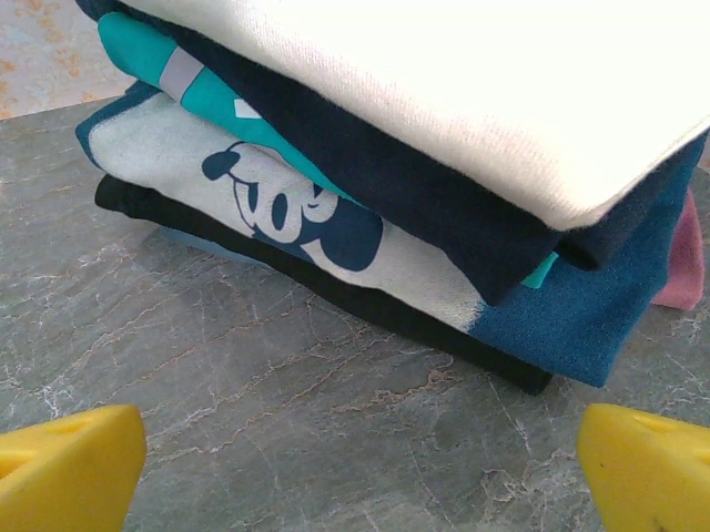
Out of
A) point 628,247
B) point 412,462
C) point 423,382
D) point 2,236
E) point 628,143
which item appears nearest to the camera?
point 628,143

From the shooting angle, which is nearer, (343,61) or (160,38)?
(343,61)

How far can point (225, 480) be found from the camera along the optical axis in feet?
0.511

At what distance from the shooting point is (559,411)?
162 millimetres

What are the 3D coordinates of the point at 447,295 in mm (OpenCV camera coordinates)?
(29, 11, 143)

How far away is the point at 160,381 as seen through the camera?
0.608 feet

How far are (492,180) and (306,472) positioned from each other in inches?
4.94

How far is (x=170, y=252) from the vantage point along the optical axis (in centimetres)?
23.9

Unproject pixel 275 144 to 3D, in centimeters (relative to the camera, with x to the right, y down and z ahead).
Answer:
(-2.8, -4.0, 14.6)

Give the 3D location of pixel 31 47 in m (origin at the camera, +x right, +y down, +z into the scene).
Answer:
(-0.270, -0.177, 0.354)

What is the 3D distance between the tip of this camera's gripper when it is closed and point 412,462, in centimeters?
7.4

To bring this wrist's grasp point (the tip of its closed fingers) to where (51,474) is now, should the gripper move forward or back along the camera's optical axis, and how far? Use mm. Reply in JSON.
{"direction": "back", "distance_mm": 26}

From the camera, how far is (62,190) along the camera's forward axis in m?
0.291

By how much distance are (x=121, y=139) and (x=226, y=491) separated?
146mm

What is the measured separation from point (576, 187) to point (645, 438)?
0.045 metres

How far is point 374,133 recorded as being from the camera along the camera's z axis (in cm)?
11.2

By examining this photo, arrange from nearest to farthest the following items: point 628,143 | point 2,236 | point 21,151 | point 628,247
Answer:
1. point 628,143
2. point 628,247
3. point 2,236
4. point 21,151

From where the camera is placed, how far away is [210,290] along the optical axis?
218 millimetres

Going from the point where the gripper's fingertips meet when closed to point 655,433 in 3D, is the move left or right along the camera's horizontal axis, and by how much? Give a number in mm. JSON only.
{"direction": "right", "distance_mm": 52}

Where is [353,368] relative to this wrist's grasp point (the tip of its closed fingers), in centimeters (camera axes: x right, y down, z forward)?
(-0.3, 0.9, 8.9)

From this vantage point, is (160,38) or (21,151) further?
(21,151)

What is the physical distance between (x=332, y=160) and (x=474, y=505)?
12.1 centimetres

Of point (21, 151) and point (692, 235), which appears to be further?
point (21, 151)

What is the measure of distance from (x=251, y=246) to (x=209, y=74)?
69mm

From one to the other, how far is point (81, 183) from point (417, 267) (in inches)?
10.36

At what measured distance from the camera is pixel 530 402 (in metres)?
0.165

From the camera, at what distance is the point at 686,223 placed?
0.622 feet
